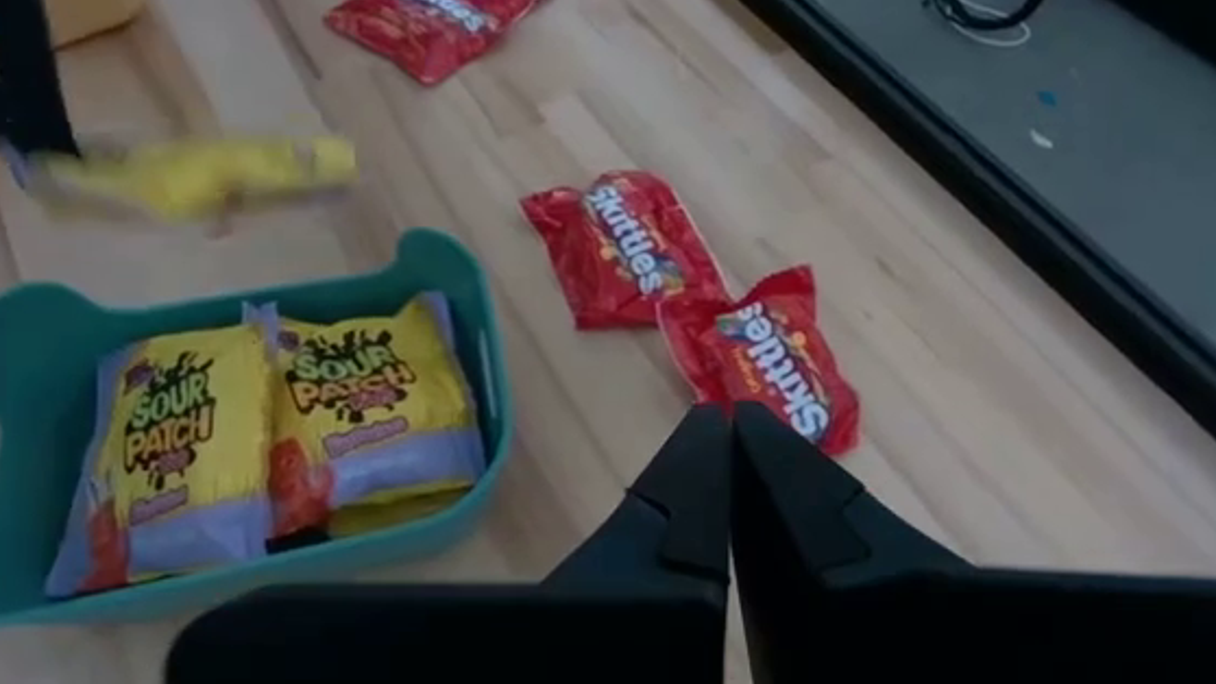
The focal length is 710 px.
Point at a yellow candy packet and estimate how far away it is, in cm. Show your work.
Pixel: (380, 445)
Opposite edges: (276, 422), (473, 403)
Size in the image = √((473 - 276)² + (422 - 403)²) = 198 px
True size ≈ 6.0 cm
Depth = focal length · true size / size in the image = 710 · 6.0 / 198 = 21.5 cm
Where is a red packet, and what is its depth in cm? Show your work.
Pixel: (752, 356)
Opposite edges: (698, 398), (829, 350)
Size in the image = √((829 - 698)² + (398 - 350)²) = 140 px
True size ≈ 5.5 cm
Depth = focal length · true size / size in the image = 710 · 5.5 / 140 = 27.9 cm
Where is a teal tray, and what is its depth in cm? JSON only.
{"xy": [16, 362], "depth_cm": 21.7}
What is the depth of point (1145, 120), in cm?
172.7
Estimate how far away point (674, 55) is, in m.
0.395
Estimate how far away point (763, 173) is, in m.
0.354
